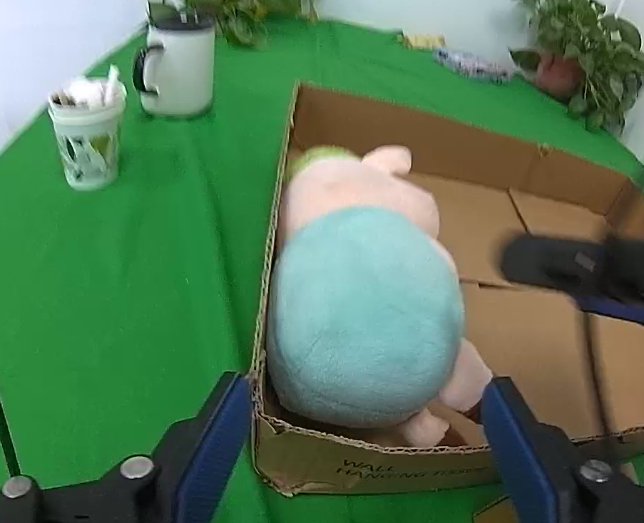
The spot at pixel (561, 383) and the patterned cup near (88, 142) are 41 centimeters apart.
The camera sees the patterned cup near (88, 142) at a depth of 31 centimeters.
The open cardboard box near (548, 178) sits 46 centimeters from the camera.
